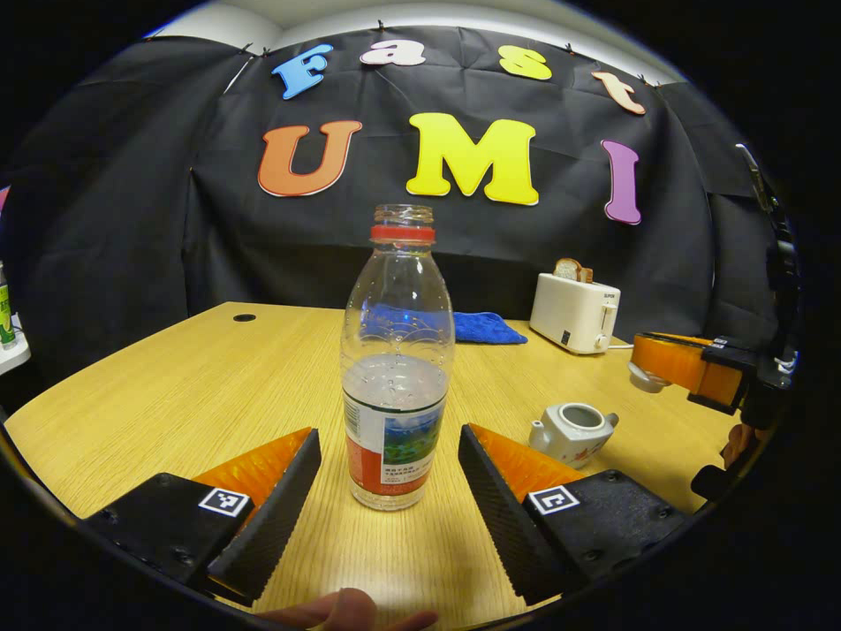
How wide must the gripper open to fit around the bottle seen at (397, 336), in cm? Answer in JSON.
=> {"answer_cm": 5.0}
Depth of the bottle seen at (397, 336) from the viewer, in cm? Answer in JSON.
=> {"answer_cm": 11.4}
